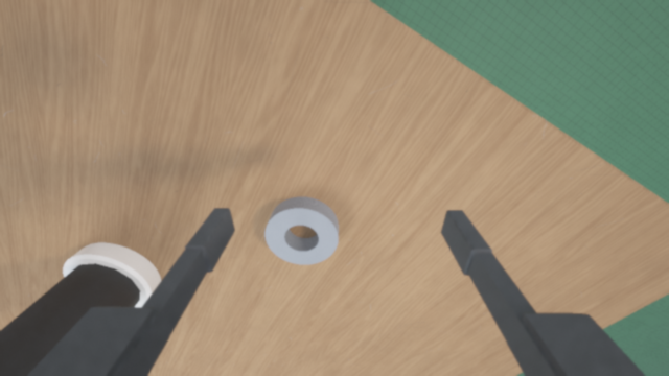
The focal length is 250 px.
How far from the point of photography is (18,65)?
0.182 meters

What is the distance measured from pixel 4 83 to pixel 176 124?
125 mm

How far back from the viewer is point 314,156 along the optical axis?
0.694 feet

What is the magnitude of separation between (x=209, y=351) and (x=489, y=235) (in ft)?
1.343

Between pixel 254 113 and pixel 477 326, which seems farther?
pixel 477 326

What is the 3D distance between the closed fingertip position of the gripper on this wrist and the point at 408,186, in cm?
13.6

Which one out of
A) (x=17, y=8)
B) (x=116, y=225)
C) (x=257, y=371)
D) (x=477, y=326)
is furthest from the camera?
(x=257, y=371)

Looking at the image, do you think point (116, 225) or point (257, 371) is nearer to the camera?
point (116, 225)

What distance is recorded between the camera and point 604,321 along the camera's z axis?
311 mm

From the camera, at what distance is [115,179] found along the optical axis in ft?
0.747

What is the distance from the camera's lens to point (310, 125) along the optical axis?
7.83 inches

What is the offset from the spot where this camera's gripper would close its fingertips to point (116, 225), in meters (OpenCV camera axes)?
(-0.223, 0.024, 0.150)

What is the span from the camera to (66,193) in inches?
9.33

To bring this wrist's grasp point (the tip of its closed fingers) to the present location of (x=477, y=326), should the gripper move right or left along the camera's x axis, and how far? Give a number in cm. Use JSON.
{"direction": "right", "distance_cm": 18.3}

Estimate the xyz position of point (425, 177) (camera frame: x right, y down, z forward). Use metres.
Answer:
(0.080, -0.010, 0.219)

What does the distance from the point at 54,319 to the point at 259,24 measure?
28.6cm

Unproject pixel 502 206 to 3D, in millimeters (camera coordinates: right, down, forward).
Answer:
(155, 17, 231)

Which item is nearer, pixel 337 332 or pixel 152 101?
pixel 152 101

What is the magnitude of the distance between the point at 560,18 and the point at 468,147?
78.8cm

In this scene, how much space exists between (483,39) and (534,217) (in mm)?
668

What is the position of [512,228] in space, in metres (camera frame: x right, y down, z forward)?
(0.174, 0.039, 0.244)

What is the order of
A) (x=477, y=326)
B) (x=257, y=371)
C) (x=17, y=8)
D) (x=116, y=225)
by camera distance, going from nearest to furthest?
(x=17, y=8) → (x=116, y=225) → (x=477, y=326) → (x=257, y=371)

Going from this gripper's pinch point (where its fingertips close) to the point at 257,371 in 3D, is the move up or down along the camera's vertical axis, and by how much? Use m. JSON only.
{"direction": "down", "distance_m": 0.276}

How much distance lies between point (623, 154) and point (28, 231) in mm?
1426

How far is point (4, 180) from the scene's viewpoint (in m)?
0.231

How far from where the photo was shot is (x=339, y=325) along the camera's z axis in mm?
329

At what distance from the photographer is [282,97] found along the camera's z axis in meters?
0.189
